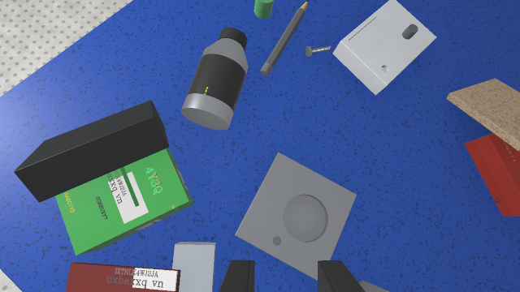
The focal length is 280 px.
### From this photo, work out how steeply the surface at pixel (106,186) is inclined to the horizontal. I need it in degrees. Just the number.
0

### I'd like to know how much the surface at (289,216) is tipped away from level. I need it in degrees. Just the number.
0

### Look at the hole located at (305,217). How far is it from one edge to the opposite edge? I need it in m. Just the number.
0.05

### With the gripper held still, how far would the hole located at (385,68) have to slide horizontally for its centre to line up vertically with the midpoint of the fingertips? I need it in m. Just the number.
0.24

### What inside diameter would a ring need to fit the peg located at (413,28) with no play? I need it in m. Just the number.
0.01

